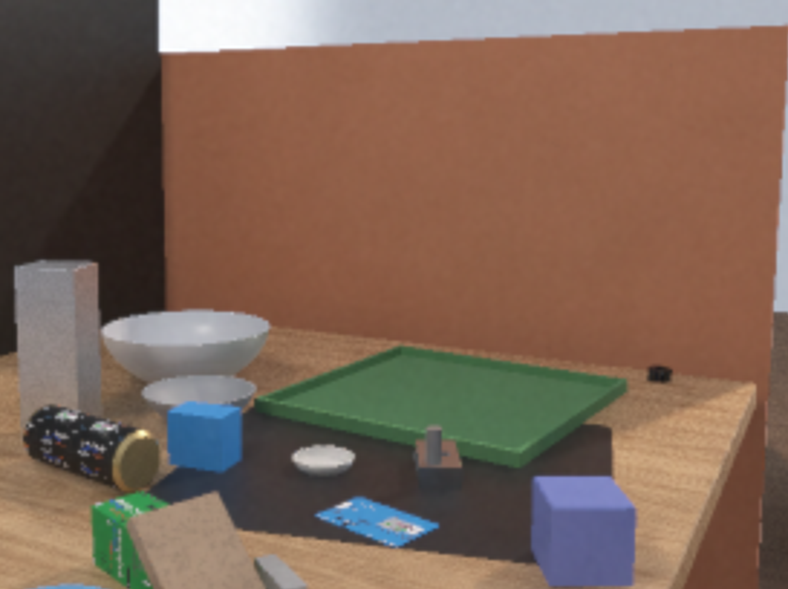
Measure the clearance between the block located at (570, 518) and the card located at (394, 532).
approximately 7.7 centimetres
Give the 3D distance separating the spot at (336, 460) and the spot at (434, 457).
approximately 10.5 centimetres
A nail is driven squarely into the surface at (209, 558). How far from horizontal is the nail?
approximately 47°
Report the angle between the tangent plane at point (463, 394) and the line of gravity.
approximately 90°
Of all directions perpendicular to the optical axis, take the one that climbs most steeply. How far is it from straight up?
approximately 10°
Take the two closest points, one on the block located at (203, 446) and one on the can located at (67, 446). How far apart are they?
approximately 3.5 centimetres
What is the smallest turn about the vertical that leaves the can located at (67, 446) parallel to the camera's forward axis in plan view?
approximately 56°
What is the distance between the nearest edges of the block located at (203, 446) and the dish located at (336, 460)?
approximately 5.3 centimetres
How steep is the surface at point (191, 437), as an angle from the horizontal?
approximately 90°
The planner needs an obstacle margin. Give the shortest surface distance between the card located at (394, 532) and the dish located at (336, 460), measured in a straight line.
approximately 5.3 centimetres
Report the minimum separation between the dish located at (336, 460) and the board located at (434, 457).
approximately 5.7 centimetres
